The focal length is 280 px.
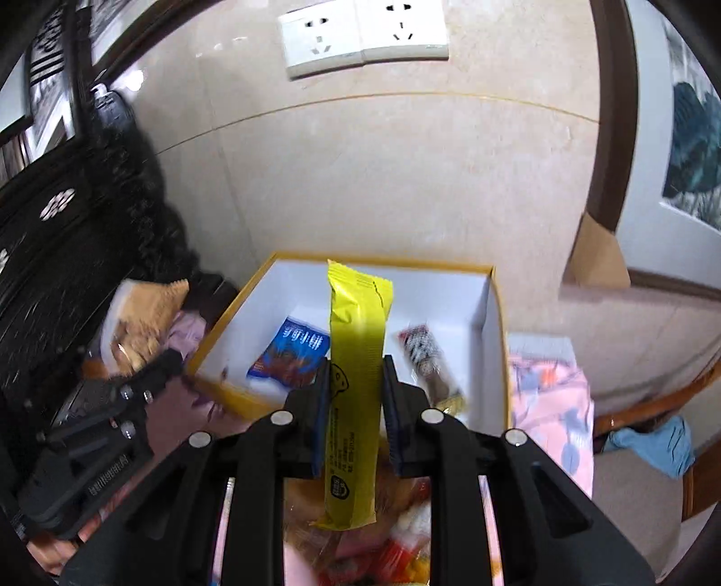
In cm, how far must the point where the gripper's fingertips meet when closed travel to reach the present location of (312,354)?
26.6

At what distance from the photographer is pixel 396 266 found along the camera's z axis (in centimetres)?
36.3

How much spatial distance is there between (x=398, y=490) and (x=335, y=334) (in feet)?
0.697

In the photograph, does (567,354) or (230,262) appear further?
(230,262)

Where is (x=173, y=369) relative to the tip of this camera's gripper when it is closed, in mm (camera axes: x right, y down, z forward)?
(-108, 6, 1)

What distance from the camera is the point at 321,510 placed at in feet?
0.630

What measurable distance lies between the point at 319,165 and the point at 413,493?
378 mm

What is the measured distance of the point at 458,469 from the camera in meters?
0.055

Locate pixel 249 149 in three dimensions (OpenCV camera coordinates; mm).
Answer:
(-142, -190, 306)

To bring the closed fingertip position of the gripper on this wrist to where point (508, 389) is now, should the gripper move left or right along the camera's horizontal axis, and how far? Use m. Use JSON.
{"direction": "right", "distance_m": 0.126}

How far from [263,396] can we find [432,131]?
1.281 ft

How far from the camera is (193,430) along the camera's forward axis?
1.035 feet

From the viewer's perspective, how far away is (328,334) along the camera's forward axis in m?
0.416

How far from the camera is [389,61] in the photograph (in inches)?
7.96

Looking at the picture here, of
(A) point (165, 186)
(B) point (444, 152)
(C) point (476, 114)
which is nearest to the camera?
(C) point (476, 114)

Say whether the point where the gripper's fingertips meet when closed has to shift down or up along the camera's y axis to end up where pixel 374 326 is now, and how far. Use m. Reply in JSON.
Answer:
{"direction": "up", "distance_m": 0.024}

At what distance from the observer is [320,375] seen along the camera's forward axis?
105 millimetres

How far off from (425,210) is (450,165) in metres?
0.065

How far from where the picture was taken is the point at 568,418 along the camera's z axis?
26.0 cm

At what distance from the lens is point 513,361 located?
1.139 feet

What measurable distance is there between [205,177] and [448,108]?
34.6cm

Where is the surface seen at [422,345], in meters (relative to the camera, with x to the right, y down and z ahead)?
(0.086, 0.066, 0.360)

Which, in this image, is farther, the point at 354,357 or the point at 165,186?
the point at 165,186

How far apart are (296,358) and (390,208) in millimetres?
235

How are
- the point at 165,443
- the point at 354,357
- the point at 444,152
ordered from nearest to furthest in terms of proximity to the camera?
the point at 354,357, the point at 444,152, the point at 165,443

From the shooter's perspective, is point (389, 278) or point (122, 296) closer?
point (122, 296)

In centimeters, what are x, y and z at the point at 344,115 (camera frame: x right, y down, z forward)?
(-1.4, -19.5, 25.5)
